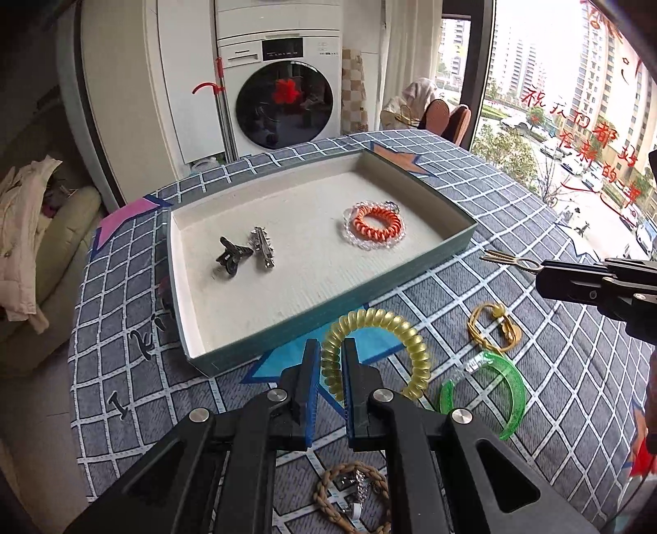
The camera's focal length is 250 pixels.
Q: distance from camera to the silver clip at (262, 249)? [cm]
A: 24
Q: distance from camera to the washing machine at (284, 94)? [cm]
A: 97
Q: distance from camera to the spot at (346, 217)? [cm]
A: 27
